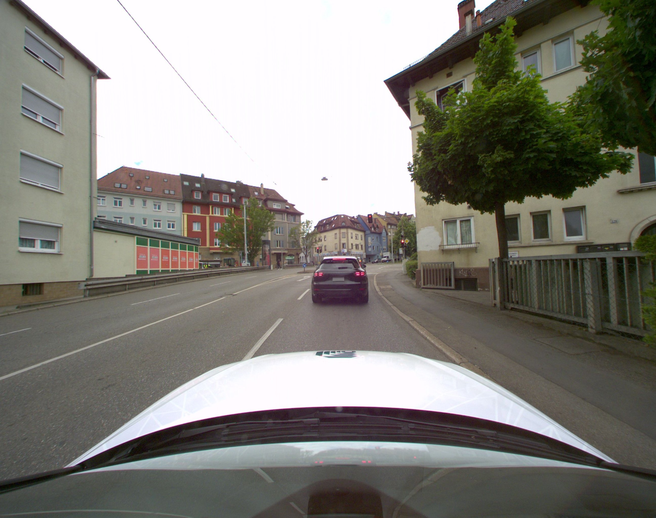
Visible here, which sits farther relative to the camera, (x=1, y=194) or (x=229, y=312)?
(x=1, y=194)

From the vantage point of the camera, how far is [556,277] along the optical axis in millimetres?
4474

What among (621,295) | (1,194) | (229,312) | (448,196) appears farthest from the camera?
(1,194)

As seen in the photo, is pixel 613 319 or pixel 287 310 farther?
pixel 287 310

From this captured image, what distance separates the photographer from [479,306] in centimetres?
631

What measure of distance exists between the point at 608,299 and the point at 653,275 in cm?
66

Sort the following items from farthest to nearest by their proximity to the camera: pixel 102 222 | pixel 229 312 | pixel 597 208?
1. pixel 102 222
2. pixel 597 208
3. pixel 229 312

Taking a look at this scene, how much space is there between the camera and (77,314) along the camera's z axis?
7.77 m

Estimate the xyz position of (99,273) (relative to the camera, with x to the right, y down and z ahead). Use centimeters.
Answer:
(-1309, 89, 1376)

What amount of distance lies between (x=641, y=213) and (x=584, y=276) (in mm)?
6792

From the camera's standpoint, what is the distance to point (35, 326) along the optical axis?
21.0ft

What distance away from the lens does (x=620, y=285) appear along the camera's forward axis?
343 centimetres

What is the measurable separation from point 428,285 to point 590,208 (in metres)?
5.79

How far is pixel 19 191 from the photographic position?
10259 millimetres

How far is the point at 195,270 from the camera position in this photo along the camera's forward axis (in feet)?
65.5

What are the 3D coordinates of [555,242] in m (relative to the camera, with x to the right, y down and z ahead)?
(7.75, -0.52, 8.55)

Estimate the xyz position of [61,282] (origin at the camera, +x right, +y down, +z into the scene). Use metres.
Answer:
(-13.06, 1.19, 11.82)

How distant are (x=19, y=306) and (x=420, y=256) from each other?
51.2ft

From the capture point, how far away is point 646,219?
7.33m

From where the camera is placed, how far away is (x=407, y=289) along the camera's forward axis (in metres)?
10.8

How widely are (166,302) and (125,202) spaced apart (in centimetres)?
4699

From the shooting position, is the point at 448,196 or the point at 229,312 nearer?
the point at 448,196

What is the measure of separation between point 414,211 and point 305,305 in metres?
6.75
